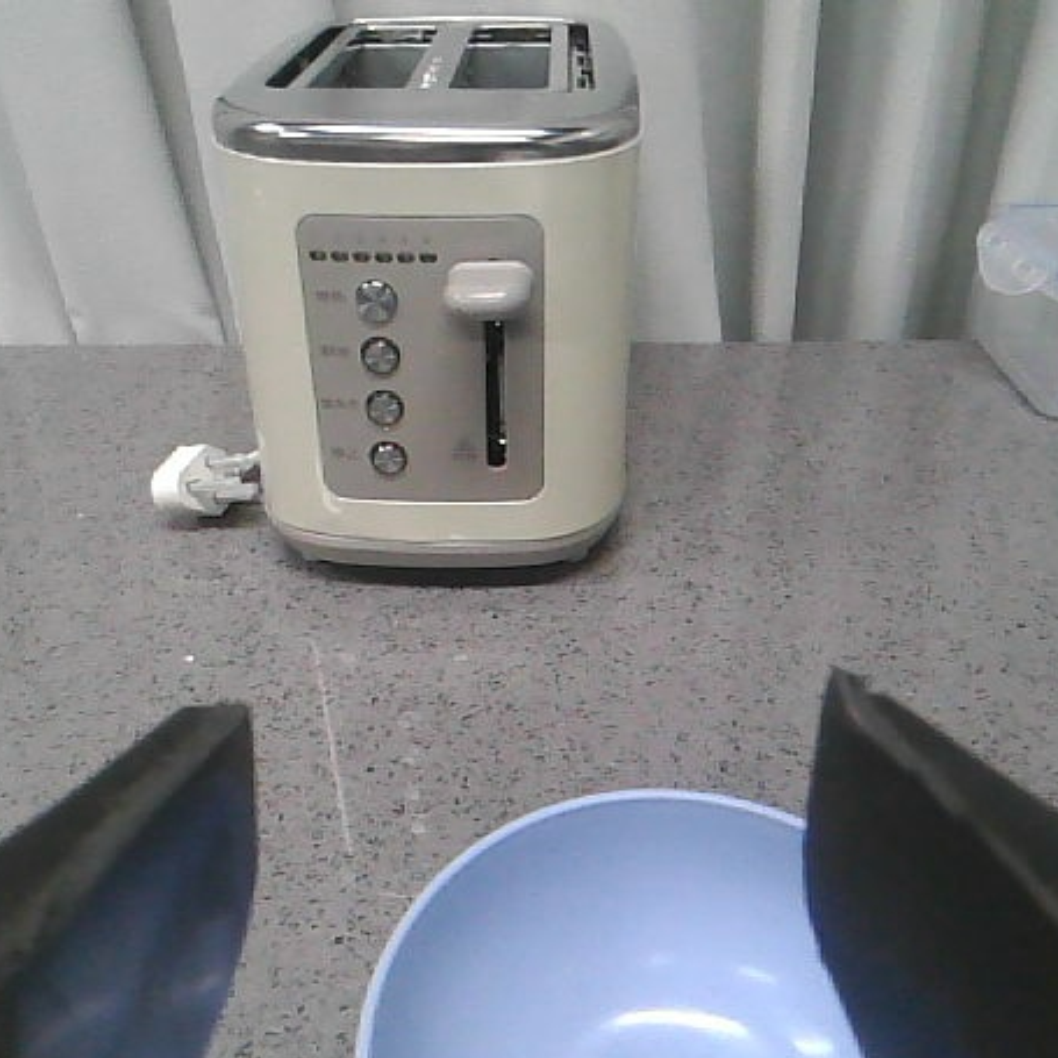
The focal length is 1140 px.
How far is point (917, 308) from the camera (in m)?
0.695
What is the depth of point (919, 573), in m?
0.465
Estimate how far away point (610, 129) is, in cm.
37.8
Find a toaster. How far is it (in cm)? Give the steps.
Position in the image: (424, 294)
Opposite edges: (237, 283), (627, 298)
Apparent span = √((627 − 237)² + (298 − 283)²) = 390 px
True span ≈ 13.8 cm
Depth = focal length × true span ÷ apparent span = 1140 × 13.8 ÷ 390 = 40.3 cm
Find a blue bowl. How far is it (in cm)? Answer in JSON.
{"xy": [608, 977], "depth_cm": 28.8}
